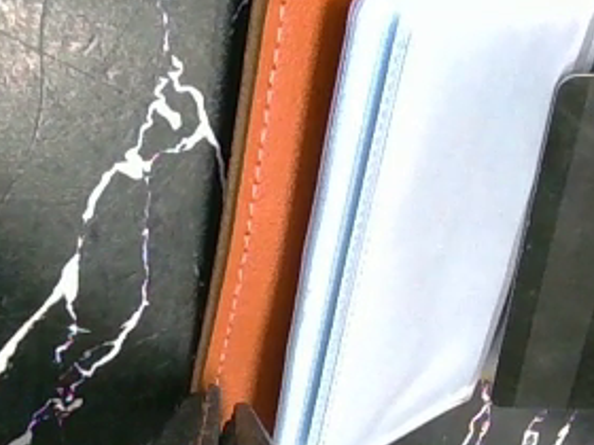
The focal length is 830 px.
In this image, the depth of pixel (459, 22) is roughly 0.132m.
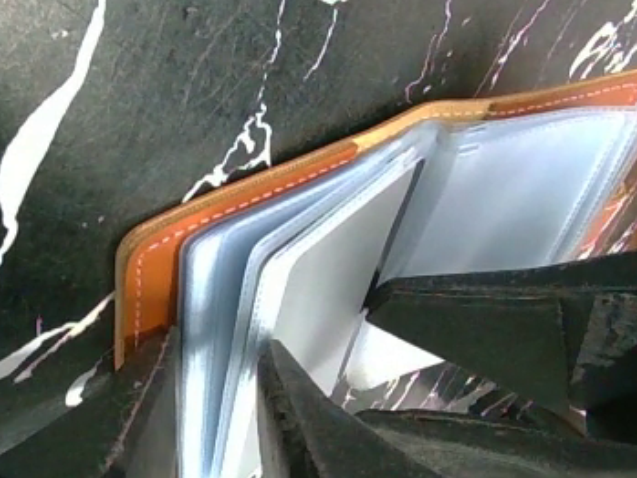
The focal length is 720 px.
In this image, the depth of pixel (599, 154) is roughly 0.195m.
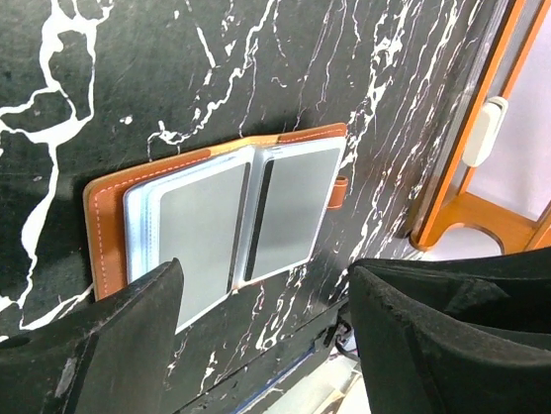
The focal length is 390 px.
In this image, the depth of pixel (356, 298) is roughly 0.131m.
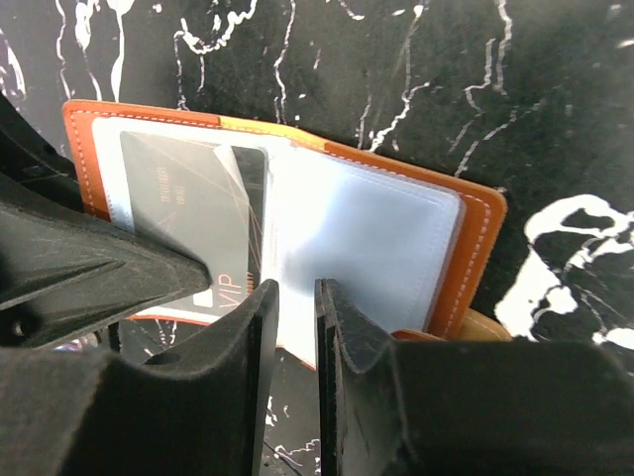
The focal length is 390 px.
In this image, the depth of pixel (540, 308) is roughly 0.114m.
